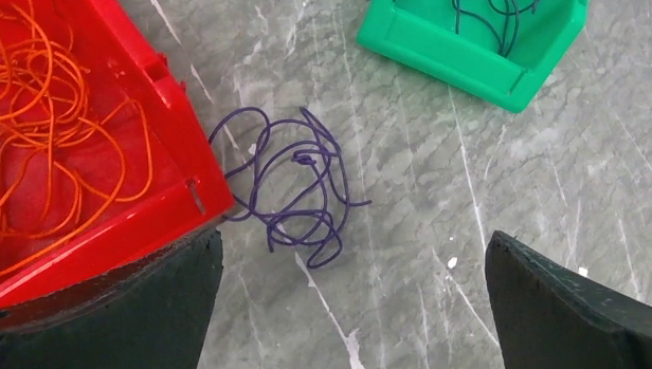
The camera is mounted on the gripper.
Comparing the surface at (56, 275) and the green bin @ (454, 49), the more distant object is the green bin @ (454, 49).
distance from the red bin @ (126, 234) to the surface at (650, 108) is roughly 40.5 centimeters
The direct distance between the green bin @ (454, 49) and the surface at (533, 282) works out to 20.4 centimeters.
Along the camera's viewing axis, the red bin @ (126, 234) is 20.8 centimeters out.
